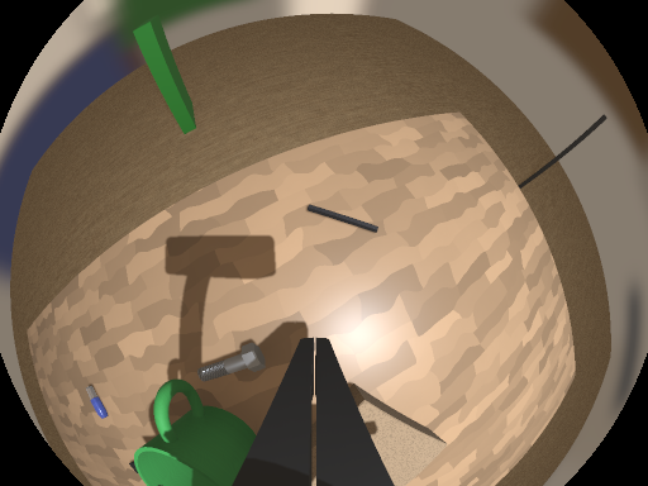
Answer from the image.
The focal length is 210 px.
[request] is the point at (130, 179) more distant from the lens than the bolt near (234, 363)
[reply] Yes
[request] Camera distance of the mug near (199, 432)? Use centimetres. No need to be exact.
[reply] Approximately 8 centimetres
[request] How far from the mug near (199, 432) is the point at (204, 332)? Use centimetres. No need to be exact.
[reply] Approximately 8 centimetres
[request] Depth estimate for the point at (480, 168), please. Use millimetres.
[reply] Approximately 221 millimetres
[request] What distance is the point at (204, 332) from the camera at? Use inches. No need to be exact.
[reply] Approximately 6 inches
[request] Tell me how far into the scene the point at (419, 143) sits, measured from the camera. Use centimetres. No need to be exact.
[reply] Approximately 22 centimetres
